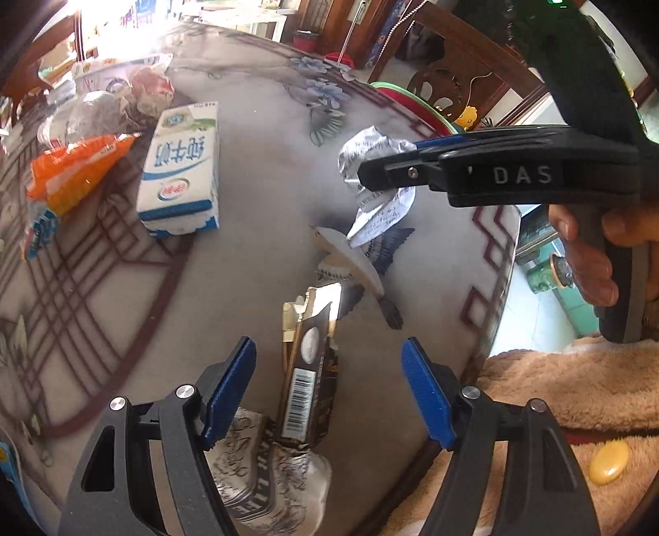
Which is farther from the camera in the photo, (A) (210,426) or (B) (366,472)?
(B) (366,472)

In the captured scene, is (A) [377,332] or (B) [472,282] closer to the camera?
(A) [377,332]

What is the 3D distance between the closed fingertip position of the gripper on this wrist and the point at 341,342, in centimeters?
3.6

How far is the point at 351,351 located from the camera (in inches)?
6.46

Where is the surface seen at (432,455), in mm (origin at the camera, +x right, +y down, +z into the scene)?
(81, 139, 151)

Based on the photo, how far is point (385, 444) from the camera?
0.147 meters

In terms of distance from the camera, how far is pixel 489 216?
26.4 centimetres

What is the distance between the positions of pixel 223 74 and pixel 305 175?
0.217 meters

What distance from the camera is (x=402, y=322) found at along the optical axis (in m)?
0.182

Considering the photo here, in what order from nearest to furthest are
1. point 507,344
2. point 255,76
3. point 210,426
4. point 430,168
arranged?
point 210,426 → point 430,168 → point 255,76 → point 507,344

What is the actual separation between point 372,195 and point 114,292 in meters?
0.184

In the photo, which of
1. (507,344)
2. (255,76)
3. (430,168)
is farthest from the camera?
(507,344)

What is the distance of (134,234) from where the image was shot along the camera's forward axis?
145 mm

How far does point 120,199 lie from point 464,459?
0.257 m

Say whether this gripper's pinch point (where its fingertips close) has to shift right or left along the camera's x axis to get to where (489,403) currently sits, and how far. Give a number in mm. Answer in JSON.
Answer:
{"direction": "right", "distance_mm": 54}

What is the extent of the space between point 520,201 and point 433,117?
0.625 m

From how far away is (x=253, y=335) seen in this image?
5.91 inches

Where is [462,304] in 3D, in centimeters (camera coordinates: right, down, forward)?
(11.9, 2.4, 20.5)

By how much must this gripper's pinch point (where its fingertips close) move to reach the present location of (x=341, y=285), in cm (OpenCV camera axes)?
(0.9, -3.0, 4.8)

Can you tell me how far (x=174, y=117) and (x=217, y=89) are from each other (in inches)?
4.77

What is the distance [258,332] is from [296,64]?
0.371m

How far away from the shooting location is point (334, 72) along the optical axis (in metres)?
0.287

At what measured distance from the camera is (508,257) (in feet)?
0.821

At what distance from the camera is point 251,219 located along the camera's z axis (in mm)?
175

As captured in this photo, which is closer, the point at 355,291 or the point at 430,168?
the point at 430,168

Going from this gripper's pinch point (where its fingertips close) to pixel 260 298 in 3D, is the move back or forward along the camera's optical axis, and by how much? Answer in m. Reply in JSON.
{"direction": "forward", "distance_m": 0.028}

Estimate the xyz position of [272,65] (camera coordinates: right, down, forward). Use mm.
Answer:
(-82, -302, 259)
